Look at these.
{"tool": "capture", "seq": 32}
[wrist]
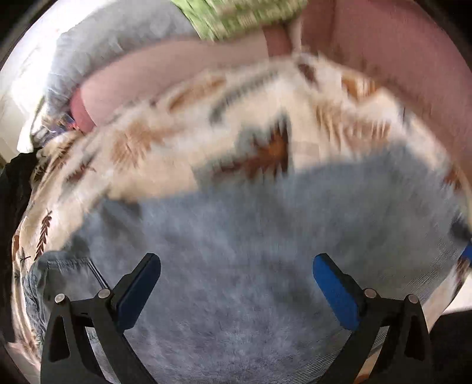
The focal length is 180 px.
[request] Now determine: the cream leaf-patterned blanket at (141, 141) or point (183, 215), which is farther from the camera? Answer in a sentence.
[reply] The cream leaf-patterned blanket at (141, 141), it's more distant.
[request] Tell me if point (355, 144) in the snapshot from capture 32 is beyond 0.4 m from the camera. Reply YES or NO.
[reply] NO
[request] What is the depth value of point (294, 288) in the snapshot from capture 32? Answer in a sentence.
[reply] It's roughly 0.132 m from the lens.
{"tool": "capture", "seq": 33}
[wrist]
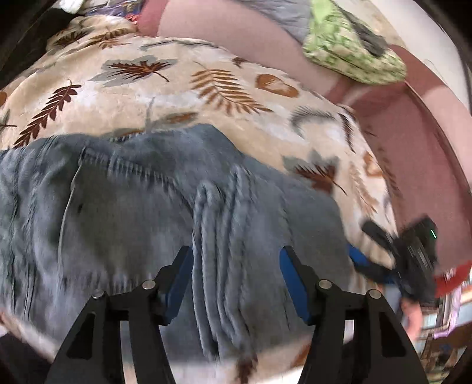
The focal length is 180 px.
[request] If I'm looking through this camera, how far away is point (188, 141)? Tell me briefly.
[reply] Close to 0.181 m.
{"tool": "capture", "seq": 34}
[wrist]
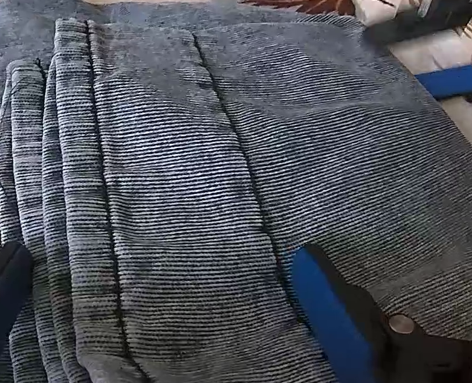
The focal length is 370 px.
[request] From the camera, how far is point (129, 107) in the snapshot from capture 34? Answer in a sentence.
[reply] That's 0.122 m.
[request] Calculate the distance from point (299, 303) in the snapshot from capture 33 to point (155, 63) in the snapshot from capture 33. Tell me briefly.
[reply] Around 0.390 m, point to point.
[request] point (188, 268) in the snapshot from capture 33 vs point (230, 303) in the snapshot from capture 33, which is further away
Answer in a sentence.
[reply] Point (230, 303) in the snapshot from capture 33 is further.
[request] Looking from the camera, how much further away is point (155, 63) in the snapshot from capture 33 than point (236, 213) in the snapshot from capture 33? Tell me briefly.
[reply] Looks like 0.069 m.
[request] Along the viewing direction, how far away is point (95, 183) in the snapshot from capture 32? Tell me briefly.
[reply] Somewhere near 0.239 m.
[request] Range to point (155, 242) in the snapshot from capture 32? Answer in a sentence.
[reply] Its depth is about 0.163 m.
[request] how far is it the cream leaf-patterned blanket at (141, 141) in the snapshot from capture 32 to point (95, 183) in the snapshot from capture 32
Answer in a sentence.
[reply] The distance is about 0.108 m.
